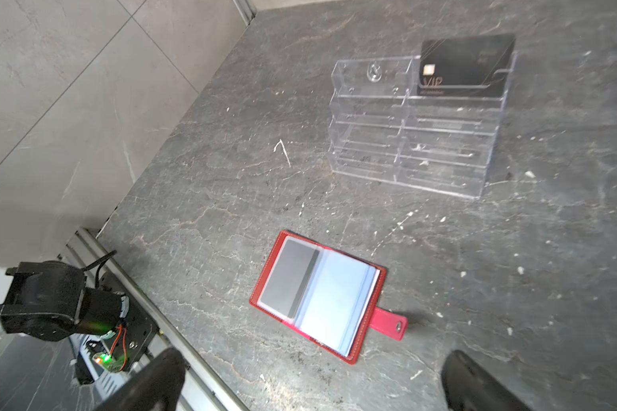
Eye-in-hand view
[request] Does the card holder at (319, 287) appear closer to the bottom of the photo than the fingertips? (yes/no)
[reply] No
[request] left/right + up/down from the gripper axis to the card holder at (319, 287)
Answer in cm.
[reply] right by 0.8, down by 13.9
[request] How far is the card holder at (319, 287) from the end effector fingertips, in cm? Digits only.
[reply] 23.4
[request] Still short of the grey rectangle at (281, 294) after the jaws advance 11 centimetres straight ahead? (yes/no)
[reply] Yes
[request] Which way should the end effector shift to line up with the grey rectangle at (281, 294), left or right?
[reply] left
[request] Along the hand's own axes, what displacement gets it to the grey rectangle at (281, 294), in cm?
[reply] left by 4.0, down by 15.9, forward by 20.0
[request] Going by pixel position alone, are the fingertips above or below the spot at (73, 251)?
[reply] Below
